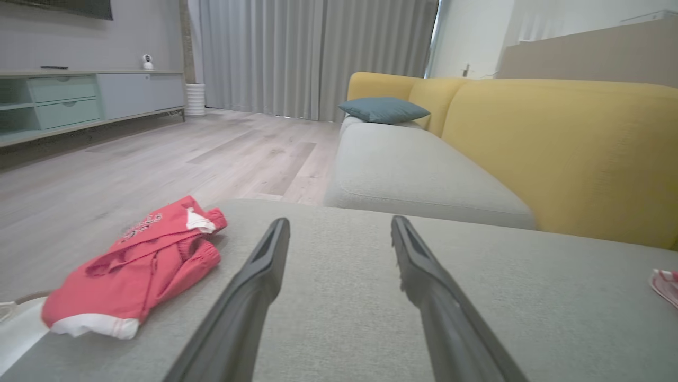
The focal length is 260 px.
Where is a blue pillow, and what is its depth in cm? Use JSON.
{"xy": [384, 109], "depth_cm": 168.1}
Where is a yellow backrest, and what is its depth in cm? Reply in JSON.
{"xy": [555, 148], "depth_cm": 68.0}
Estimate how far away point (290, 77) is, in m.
3.490
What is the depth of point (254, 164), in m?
1.754
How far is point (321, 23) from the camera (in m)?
3.211
